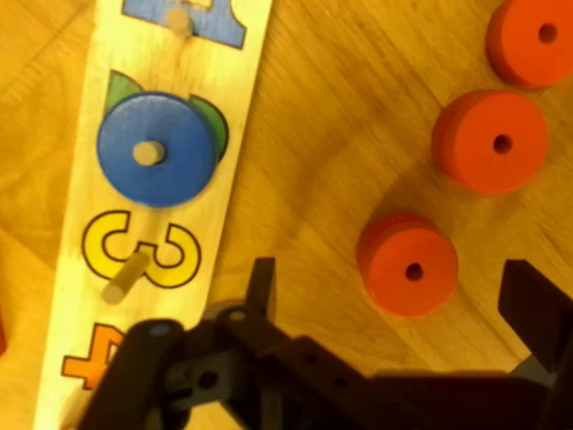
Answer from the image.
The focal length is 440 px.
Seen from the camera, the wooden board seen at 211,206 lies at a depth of 15.8 cm.
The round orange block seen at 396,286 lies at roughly 16.3 cm from the camera.
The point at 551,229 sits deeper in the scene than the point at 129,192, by 3.9 cm.
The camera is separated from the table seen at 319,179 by 17.2 cm.
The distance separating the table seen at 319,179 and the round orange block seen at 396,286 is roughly 5.1 cm.
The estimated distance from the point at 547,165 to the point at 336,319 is 11.0 cm.
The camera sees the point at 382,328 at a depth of 18.9 cm.
